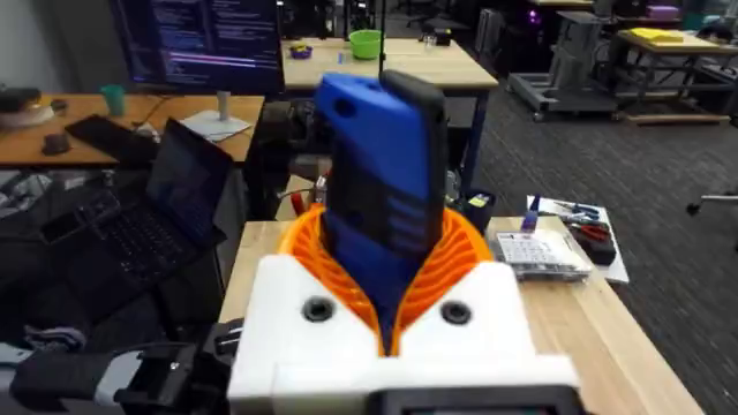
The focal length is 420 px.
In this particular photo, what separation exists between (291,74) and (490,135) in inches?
86.96

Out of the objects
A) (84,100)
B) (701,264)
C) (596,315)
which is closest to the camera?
(596,315)

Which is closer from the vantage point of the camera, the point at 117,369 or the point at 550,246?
the point at 117,369

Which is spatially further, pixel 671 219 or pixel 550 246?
pixel 671 219

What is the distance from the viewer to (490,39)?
510.1cm

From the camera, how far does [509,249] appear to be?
0.934 meters

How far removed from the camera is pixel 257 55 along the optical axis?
1.471 metres

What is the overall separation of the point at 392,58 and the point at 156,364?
2643 millimetres

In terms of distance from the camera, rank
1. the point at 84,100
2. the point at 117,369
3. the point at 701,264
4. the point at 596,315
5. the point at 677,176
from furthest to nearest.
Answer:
the point at 677,176, the point at 701,264, the point at 84,100, the point at 596,315, the point at 117,369

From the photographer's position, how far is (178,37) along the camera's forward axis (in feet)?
4.890

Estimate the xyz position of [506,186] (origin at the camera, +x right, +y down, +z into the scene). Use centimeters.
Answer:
(99.6, -11.6, 316.4)

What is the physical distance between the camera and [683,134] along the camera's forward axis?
420.1 centimetres

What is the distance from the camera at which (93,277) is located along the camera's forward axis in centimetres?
85.6

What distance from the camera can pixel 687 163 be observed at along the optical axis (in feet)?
11.922

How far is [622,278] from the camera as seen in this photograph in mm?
1355

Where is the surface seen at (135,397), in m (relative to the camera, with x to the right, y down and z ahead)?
(-0.240, 0.197, 0.424)

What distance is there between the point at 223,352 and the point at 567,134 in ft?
14.024

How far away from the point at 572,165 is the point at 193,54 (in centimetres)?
305.5

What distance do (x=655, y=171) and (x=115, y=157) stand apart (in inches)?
149.67

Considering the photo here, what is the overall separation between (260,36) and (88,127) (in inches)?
30.53

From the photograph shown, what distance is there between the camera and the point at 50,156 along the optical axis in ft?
4.698

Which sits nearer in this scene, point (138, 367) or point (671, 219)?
point (138, 367)

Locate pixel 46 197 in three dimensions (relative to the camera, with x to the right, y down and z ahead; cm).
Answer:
(-203.3, -2.4, 261.5)
